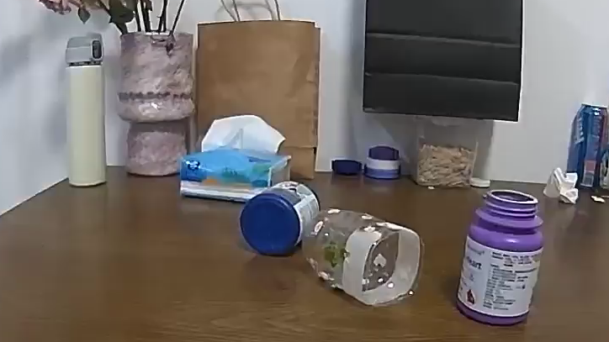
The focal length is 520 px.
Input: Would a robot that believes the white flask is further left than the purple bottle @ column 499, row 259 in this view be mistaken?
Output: No
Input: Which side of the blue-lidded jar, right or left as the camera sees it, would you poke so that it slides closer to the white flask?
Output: Right
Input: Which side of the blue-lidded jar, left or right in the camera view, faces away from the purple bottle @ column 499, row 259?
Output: Left
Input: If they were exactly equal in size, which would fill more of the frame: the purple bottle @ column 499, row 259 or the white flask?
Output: The purple bottle
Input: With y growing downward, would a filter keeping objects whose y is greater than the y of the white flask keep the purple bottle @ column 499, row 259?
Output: Yes
